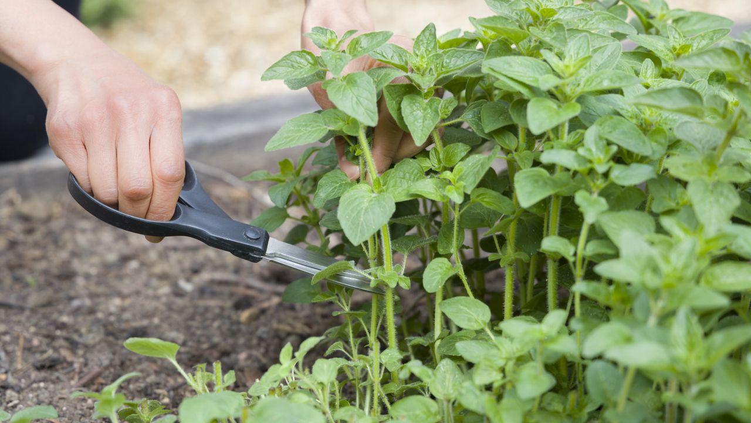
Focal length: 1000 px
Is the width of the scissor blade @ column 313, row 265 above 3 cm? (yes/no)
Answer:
No
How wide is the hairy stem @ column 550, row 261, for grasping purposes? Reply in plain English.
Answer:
0.6 cm, roughly.
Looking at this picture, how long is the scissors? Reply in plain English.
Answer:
20.2 cm.
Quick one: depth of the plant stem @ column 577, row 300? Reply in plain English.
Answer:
The camera is 51.7 cm from the plant stem @ column 577, row 300.
